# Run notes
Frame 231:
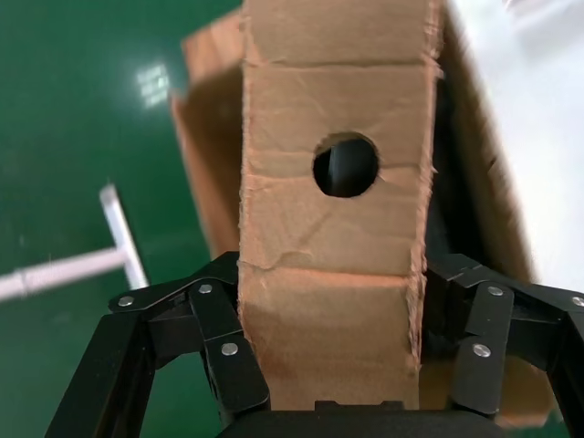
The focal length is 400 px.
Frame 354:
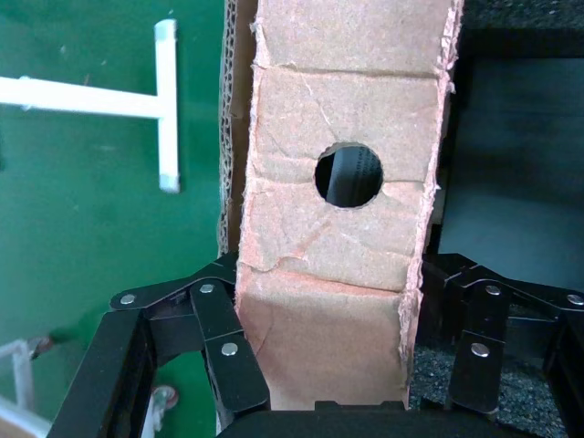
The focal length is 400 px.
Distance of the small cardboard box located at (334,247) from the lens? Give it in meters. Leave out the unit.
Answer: 0.11
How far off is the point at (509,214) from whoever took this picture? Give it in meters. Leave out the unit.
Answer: 0.31
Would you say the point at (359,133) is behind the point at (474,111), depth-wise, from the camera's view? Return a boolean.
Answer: False
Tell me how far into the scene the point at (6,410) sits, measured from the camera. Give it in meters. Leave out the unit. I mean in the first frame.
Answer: 1.73
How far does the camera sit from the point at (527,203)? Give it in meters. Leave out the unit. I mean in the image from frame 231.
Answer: 0.50
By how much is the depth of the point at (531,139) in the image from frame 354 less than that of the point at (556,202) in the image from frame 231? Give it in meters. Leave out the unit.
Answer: 0.19
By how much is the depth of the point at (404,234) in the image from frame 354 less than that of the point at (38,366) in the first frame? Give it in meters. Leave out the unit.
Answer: 1.52
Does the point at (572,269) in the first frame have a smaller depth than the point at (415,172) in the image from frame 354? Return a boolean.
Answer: False
